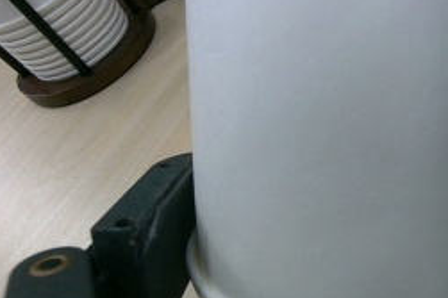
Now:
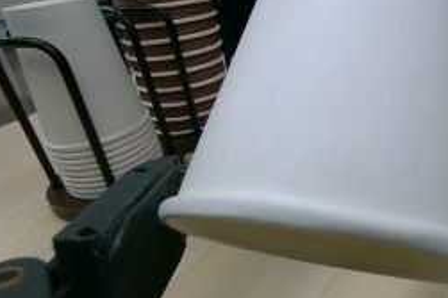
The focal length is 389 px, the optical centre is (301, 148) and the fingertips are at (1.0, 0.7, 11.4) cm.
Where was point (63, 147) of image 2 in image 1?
out of view
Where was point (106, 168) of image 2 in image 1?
[60, 43]
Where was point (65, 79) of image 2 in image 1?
out of view
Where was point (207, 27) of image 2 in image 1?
out of view
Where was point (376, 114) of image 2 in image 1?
out of view
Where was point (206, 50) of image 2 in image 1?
out of view
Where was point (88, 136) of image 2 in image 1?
[21, 10]
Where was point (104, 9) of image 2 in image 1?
out of view
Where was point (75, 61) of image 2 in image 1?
out of view
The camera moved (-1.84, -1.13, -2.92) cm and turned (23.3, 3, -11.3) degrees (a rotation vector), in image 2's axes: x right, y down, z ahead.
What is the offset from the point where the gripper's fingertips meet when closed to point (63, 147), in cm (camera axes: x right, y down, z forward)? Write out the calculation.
In image 1: out of view, so can't triangulate
Depth ≈ 26.3 cm
Right of the camera ≈ -16.3 cm
Down from the camera ≈ -0.1 cm
Offset = (right, down, depth) − fingertips = (-16.3, -0.1, 26.3) − (1.0, 0.7, 11.4) = (-17.3, -0.8, 14.9) cm
Is that point where the fingertips would close? no
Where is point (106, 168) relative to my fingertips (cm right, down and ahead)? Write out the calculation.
In image 1: (60, 43)
Lens distortion: small
With the camera's turn undone = (60, 43) rotated by (-23.3, -3, 11.3) degrees = (53, 156)
Parallax in x = 53 − 106 = -53 px
Pixels from centre = 53 − 301 = -248 px
Depth = (focal length × move right − pixels from centre × move ahead) ÷ parallax = (389 × (-1.84) − (-248) × (-2.92)) ÷ (-53) = (-715.76 − 724.16) ÷ (-53) = -1439.92 ÷ (-53) = 27.2 cm
Right of the camera ≈ -13.8 cm
Down from the camera ≈ 1.4 cm
Offset = (right, down, depth) − fingertips = (-13.8, 1.4, 27.2) − (1.0, 0.7, 11.4) = (-14.8, 0.7, 15.8) cm
Is that point where the fingertips would close? no
